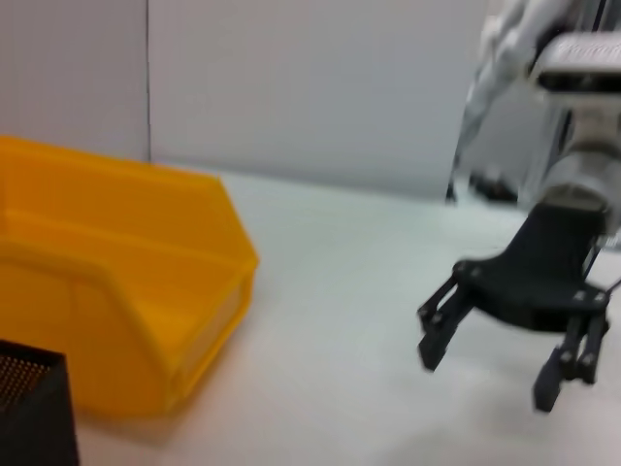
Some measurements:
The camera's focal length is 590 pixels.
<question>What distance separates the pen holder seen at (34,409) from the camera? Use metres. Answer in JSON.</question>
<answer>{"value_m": 0.230}</answer>
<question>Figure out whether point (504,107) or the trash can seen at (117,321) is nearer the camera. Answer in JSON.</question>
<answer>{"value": "trash can seen at (117,321)"}</answer>
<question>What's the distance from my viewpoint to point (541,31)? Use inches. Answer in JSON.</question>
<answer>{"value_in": 65.4}</answer>
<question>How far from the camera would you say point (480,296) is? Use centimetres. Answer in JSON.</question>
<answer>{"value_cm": 34.9}</answer>
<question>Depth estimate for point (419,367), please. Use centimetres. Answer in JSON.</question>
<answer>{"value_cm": 43.2}</answer>
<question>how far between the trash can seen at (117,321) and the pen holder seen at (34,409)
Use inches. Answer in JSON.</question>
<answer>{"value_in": 3.4}</answer>
